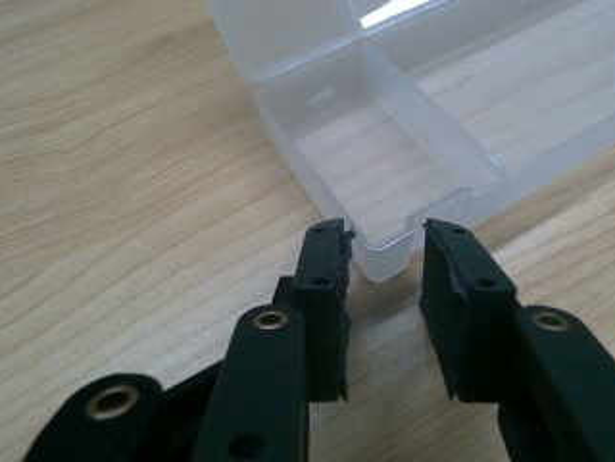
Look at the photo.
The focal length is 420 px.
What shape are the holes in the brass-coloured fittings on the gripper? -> Round
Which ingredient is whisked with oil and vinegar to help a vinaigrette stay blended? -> Mustard
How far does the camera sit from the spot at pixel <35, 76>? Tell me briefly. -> The spot at pixel <35, 76> appears at a camera distance of 18.6 cm.
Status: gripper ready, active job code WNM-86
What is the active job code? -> The active job code is WNM-86.
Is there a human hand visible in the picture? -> No, there is no human hand in view.
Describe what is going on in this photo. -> A black two-fingered gripper is held open near the corner of a translucent plastic box with compartments. The box sits on a light surface with a wood grain pattern.
